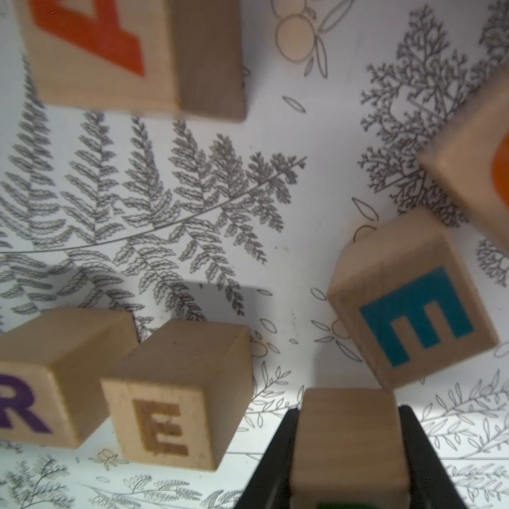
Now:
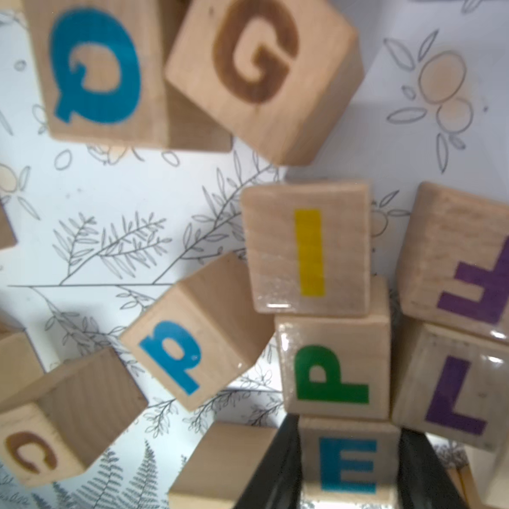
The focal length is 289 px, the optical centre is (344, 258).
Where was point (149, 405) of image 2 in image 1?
out of view
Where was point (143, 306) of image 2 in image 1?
out of view
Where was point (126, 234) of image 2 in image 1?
out of view
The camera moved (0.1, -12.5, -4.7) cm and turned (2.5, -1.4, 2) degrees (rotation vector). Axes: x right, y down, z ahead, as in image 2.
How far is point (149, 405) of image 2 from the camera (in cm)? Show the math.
In image 1: out of view, so can't triangulate
Estimated depth ≈ 12.7 cm
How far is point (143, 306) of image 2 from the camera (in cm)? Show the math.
In image 1: out of view, so can't triangulate
Estimated depth ≈ 11.2 cm
